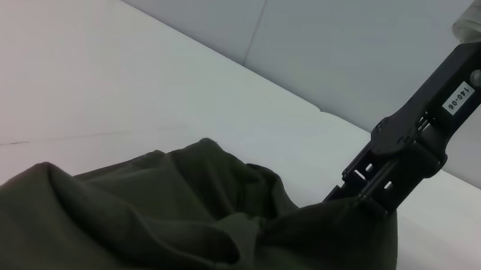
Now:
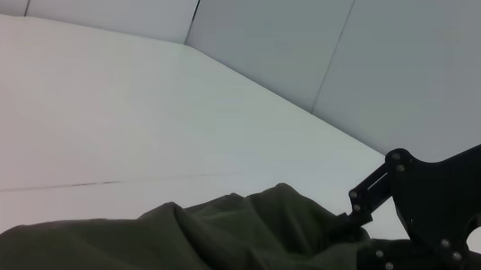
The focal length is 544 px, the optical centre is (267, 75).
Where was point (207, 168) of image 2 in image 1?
[129, 125]
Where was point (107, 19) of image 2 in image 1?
out of view
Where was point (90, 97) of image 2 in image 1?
out of view
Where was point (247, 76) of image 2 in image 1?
[177, 28]
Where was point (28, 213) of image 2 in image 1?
out of view
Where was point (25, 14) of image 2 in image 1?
out of view
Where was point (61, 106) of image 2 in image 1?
out of view
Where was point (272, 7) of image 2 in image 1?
out of view
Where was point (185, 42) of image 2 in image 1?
out of view
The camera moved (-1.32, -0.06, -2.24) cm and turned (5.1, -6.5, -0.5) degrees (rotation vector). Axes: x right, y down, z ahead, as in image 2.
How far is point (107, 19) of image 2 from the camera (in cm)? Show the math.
Same point in image 1: out of view, so can't triangulate
Depth by eye ≈ 108.9 cm
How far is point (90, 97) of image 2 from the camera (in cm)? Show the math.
Same point in image 1: out of view, so can't triangulate
Depth by eye ≈ 69.1 cm
